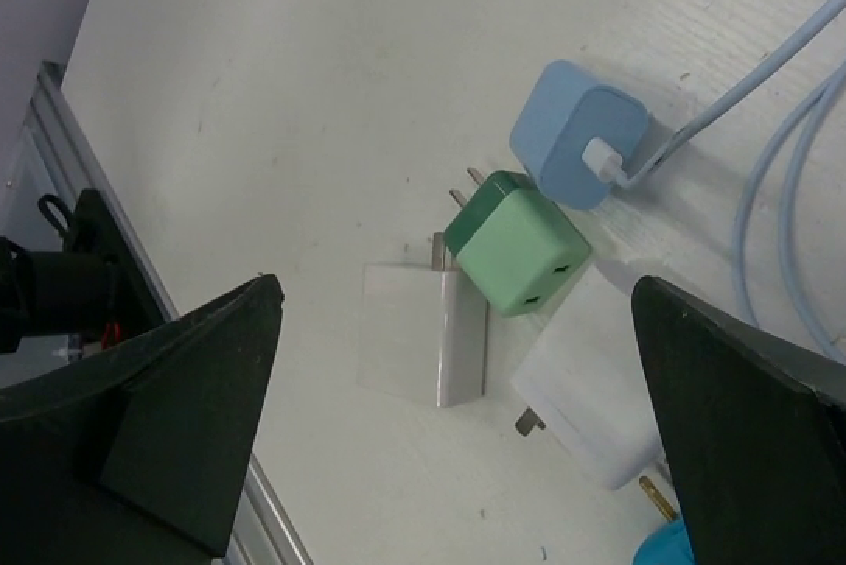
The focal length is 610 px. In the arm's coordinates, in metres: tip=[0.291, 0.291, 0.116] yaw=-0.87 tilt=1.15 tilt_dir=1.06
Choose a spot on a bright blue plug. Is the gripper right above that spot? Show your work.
Bright blue plug: pixel (571, 108)
Going straight down, the gripper lands at: (592, 295)
Offset right in the image ≈ 0.003 m
Offset up in the image ≈ 0.061 m
Image right, in the arm's axes = (cos(yaw), sin(yaw)) = (cos(-0.87), sin(-0.87)) = (0.645, -0.764)
Image up, in the arm's axes = (-sin(yaw), cos(yaw)) = (0.764, 0.645)
Move = offset right × image right + offset up × image up = 0.003 × (0.645, -0.764) + 0.061 × (0.764, 0.645) = (0.049, 0.037) m
Target = tip + move = (0.291, 0.291) + (0.049, 0.037) = (0.340, 0.328) m
Distance to move = √(0.049² + 0.037²) = 0.061 m
Lined up (within 0.02 m)? 0.061 ≥ 0.02, so no
